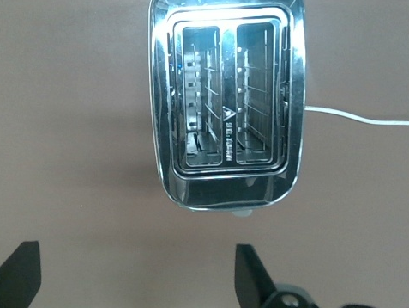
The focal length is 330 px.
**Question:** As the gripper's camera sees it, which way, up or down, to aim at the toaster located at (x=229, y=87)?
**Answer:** Up

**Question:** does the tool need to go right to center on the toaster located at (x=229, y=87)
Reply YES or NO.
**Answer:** YES

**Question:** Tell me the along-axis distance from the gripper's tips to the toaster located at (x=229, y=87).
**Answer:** 18.3 centimeters

